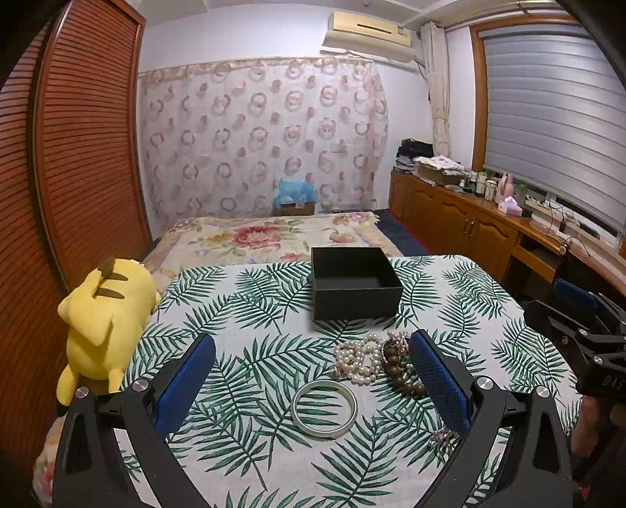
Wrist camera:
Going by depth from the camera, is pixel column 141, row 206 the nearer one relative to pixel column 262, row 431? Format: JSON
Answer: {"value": false}
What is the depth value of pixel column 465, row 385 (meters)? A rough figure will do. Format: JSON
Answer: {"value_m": 0.06}
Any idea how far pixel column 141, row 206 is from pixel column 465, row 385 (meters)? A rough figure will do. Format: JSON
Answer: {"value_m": 1.46}
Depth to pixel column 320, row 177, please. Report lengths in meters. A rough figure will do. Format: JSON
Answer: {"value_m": 2.15}
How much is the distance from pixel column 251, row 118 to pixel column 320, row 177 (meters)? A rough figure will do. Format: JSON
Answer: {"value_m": 0.86}
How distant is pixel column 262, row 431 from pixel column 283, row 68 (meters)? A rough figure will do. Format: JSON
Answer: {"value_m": 2.35}
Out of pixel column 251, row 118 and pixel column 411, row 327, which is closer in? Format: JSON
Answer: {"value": "pixel column 411, row 327"}
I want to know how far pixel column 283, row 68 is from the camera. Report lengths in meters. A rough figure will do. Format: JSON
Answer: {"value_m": 1.57}
